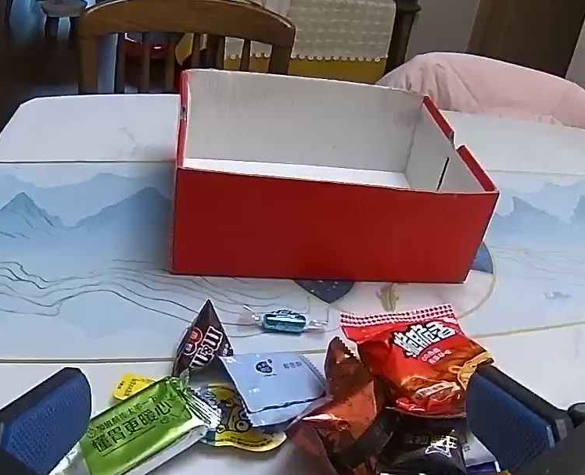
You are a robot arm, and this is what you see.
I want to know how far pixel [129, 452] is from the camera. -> approximately 34.1 cm
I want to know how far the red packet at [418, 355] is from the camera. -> approximately 38.3 cm
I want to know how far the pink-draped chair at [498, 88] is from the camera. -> approximately 108.2 cm
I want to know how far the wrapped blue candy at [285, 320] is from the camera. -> approximately 46.9 cm
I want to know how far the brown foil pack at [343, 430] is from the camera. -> approximately 33.8 cm
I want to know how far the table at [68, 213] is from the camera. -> approximately 55.5 cm
